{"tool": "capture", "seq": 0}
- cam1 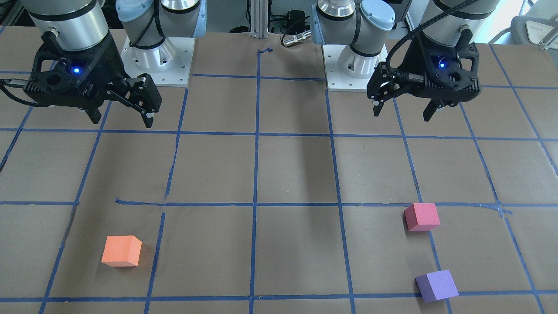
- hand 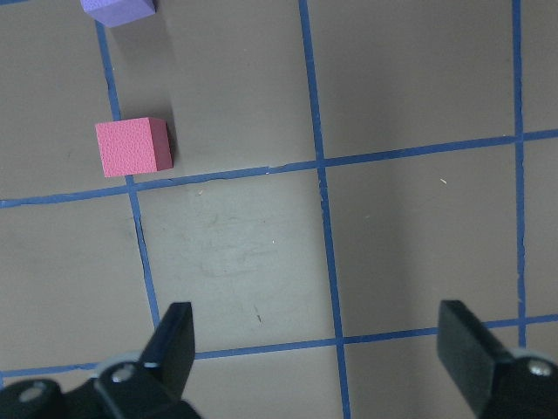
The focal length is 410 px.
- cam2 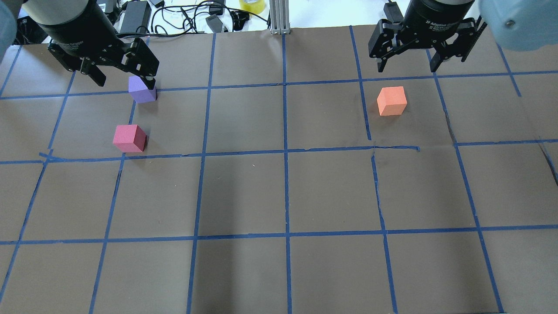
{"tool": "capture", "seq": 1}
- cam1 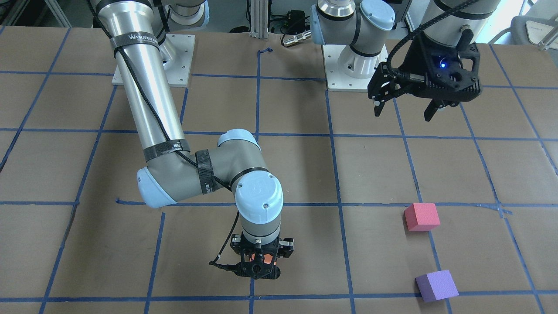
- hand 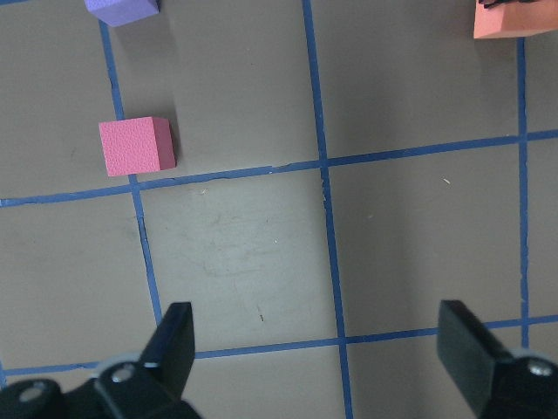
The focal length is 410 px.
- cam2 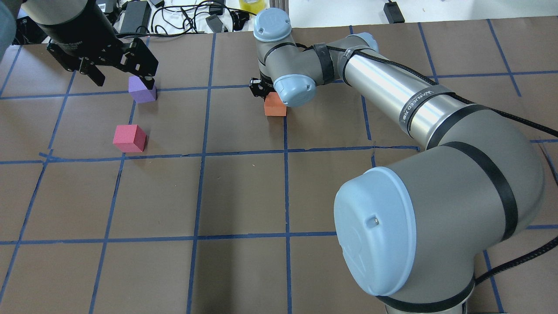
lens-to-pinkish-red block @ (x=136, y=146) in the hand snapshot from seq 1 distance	0.444 m
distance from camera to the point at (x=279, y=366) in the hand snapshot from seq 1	0.555 m
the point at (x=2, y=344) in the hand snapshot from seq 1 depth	0.561 m
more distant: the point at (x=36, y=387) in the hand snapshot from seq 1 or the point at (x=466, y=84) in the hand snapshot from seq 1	The point at (x=466, y=84) in the hand snapshot from seq 1
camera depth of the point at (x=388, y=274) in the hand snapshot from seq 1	0.527 m
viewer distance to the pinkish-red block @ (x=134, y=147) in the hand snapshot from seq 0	0.443 m
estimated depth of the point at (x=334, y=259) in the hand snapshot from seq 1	0.525 m
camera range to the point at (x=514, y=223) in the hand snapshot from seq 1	0.510 m
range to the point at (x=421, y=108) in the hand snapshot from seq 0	0.488 m
